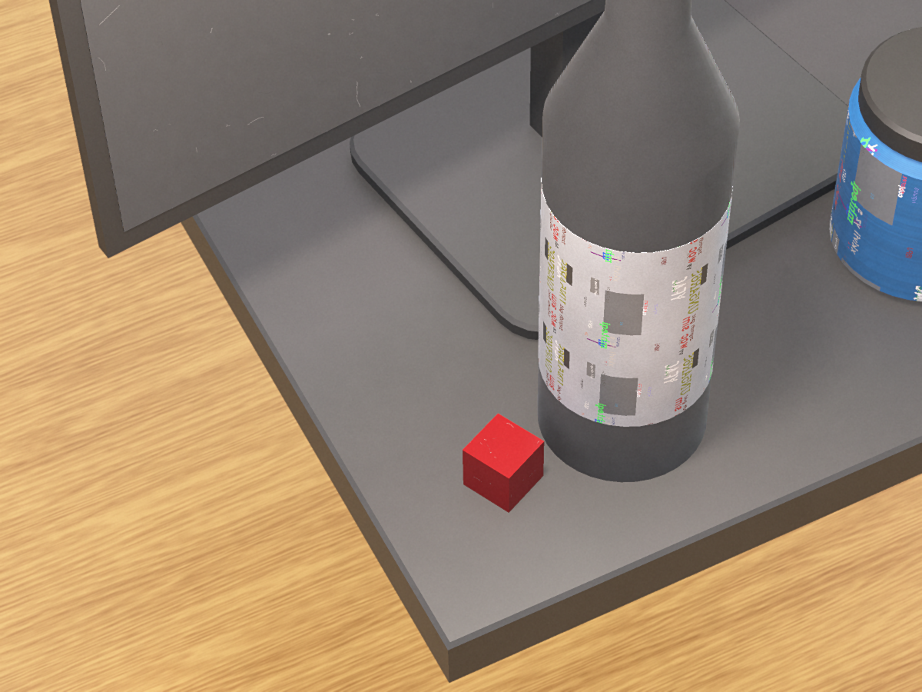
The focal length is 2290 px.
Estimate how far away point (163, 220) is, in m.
0.960
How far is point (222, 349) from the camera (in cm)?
200.9
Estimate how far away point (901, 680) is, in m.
1.785
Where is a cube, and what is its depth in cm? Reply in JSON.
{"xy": [503, 462], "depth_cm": 98.0}
